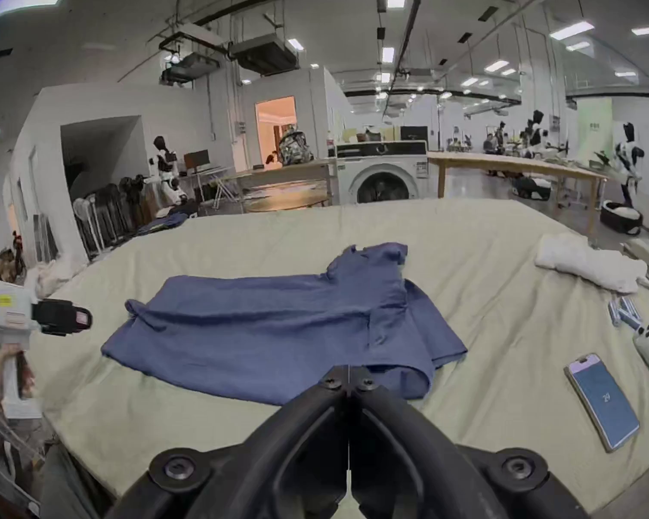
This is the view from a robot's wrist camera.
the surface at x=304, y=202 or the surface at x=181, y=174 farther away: The surface at x=181, y=174.
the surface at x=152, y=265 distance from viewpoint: 0.707 meters.
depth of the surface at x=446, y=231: 0.661 meters.
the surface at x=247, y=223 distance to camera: 0.991 meters.
